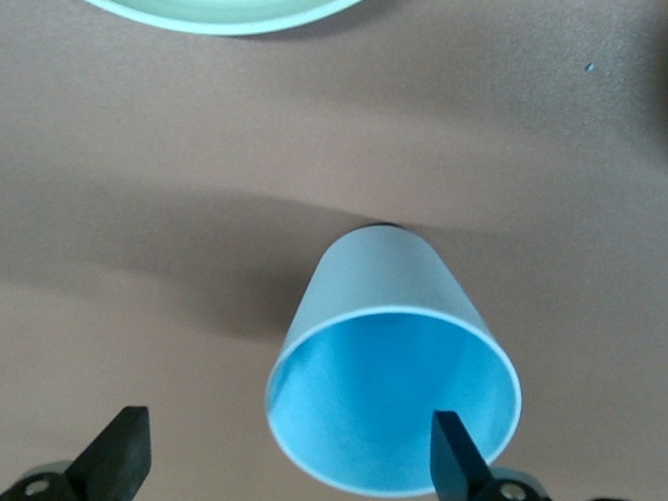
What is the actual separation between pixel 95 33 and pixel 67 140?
0.044 metres

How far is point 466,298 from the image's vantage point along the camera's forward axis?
0.159 meters

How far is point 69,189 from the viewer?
20.2 cm

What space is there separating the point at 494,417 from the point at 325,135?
0.120m

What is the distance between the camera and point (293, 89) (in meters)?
0.183

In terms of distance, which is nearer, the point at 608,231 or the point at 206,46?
the point at 206,46

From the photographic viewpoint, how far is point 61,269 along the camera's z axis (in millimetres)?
219

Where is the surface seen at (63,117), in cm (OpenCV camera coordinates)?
(-10.8, -5.3, 18.8)

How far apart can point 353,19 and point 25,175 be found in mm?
150

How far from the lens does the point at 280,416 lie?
6.08 inches

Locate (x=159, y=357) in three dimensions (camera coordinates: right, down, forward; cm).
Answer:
(-8.9, 5.5, 24.1)

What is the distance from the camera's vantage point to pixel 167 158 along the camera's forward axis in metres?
0.195

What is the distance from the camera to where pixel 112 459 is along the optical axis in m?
0.123

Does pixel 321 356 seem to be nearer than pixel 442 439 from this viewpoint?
No

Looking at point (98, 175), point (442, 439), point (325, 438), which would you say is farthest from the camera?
point (98, 175)

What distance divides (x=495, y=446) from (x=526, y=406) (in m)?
0.118

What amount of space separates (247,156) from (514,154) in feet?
0.353

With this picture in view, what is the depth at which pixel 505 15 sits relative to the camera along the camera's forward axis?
172 mm

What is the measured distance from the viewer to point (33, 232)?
8.30 inches

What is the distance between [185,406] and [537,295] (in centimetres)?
18.9

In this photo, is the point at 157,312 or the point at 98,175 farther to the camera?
the point at 157,312

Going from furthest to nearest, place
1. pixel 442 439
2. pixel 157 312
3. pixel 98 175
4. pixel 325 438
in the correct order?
1. pixel 157 312
2. pixel 98 175
3. pixel 325 438
4. pixel 442 439

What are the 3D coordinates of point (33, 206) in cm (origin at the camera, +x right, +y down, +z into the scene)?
(-13.2, -1.9, 20.5)
